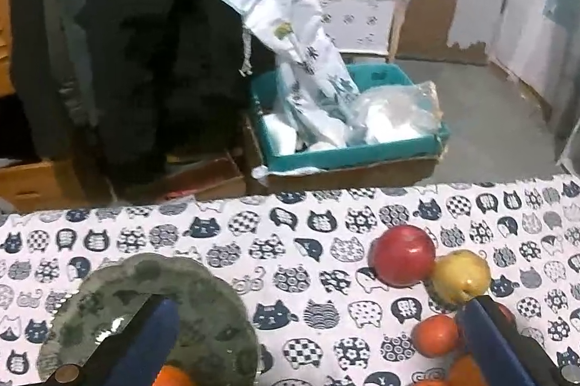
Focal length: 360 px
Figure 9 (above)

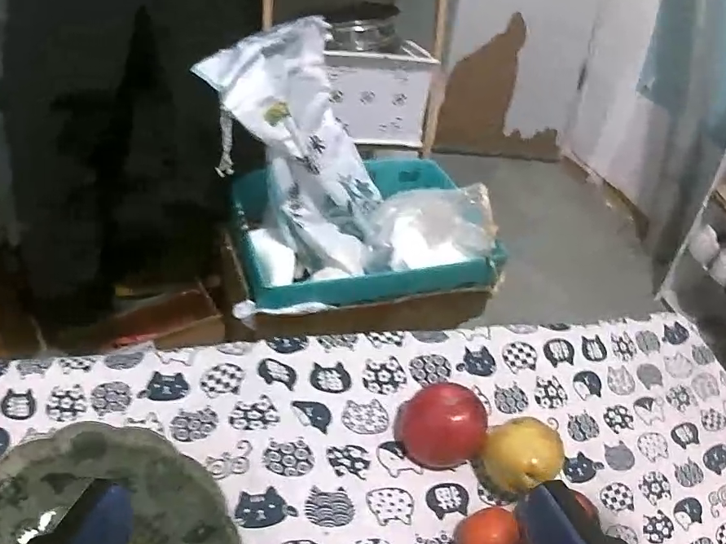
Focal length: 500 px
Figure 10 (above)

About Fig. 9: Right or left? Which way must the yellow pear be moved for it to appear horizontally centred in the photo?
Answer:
left
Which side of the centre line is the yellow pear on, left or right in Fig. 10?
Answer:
right
